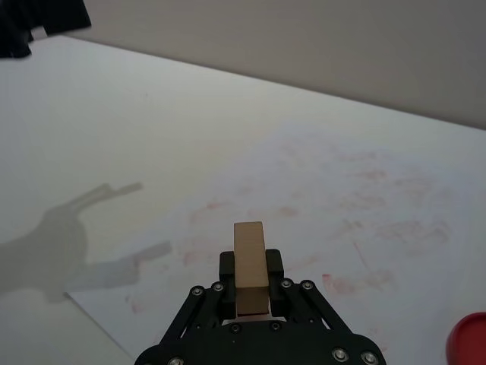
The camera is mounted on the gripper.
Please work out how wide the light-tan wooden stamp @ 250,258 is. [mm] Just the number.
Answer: 17
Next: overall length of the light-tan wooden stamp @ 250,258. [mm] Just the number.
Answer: 53
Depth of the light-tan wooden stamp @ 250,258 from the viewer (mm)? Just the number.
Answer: 168
